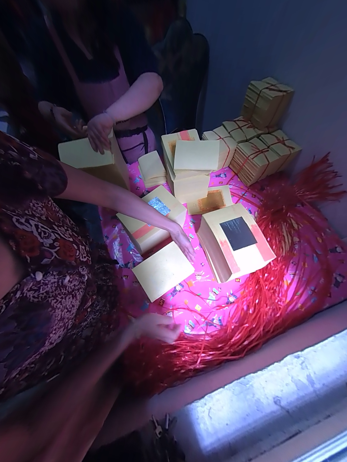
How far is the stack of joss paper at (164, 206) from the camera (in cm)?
61.5
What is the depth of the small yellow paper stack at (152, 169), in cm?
77.9
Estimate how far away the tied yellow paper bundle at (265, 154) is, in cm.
73.3
